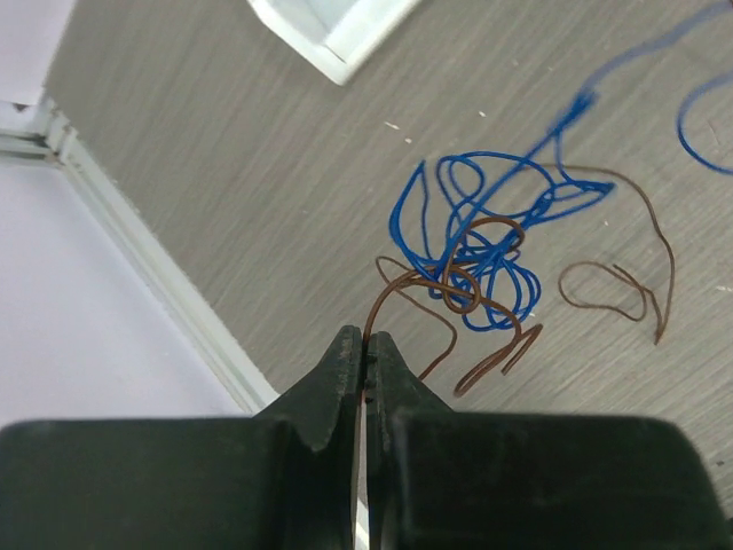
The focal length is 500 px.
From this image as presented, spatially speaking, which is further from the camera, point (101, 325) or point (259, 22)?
point (101, 325)

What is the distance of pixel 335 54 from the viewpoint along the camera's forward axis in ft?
1.099

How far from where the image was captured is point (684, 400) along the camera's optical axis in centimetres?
29.7

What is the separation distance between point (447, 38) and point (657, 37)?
0.420 feet

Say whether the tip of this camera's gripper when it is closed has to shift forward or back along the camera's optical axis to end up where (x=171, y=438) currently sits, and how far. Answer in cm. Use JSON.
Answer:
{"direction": "back", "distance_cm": 11.6}

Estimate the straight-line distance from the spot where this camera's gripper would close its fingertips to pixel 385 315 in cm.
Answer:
23.8

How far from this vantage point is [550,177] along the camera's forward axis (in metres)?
0.318

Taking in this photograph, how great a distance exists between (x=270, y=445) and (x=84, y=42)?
61.4cm

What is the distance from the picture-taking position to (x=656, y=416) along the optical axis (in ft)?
1.002

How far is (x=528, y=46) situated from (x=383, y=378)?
0.947ft

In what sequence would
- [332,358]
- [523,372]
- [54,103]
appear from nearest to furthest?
[332,358] → [523,372] → [54,103]

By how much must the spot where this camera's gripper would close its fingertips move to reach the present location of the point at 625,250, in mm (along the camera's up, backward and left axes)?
(34, -153, -161)

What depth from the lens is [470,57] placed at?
1.089ft

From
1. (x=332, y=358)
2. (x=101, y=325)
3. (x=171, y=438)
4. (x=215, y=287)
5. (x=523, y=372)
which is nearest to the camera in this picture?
(x=171, y=438)

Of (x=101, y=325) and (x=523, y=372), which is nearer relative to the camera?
(x=523, y=372)

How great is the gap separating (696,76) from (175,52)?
16.35 inches

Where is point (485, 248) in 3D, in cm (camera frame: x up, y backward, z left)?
(1.9, -34.4, -8.3)

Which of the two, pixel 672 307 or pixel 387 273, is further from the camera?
pixel 387 273

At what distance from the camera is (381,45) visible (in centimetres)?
36.0

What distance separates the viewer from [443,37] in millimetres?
338

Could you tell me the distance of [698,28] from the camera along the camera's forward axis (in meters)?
0.272

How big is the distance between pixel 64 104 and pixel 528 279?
0.524 m

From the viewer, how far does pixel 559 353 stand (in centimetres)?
32.9

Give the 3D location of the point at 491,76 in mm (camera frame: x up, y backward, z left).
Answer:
(131, -327, -83)

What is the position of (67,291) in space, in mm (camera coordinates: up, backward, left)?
(-17, -509, 309)

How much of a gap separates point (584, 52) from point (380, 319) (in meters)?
0.228

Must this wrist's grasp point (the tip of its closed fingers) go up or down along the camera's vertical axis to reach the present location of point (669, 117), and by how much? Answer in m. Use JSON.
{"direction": "up", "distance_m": 0.110}
